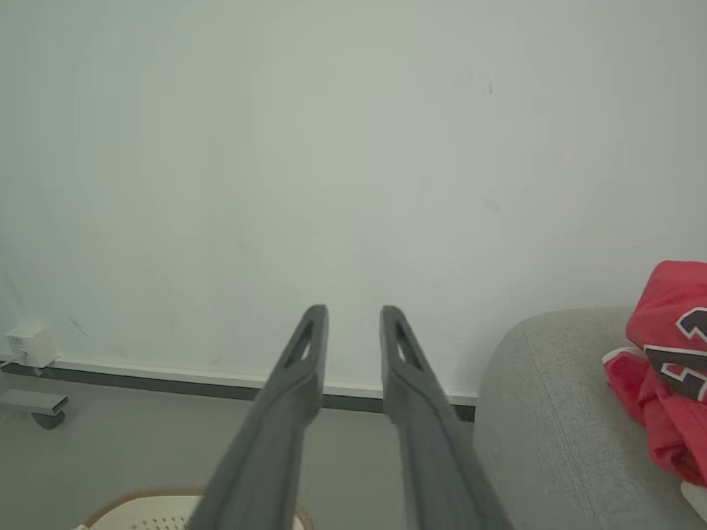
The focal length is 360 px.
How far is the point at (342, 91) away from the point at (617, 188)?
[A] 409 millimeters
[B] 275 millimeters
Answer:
A
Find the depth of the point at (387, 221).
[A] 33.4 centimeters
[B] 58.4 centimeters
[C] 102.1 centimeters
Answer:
B
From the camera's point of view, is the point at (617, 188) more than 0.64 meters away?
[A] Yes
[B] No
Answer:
B
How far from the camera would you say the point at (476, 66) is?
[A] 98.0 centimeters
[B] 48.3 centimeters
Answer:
B
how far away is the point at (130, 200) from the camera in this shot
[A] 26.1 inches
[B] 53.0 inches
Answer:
A
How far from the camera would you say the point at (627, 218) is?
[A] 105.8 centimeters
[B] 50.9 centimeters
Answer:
B
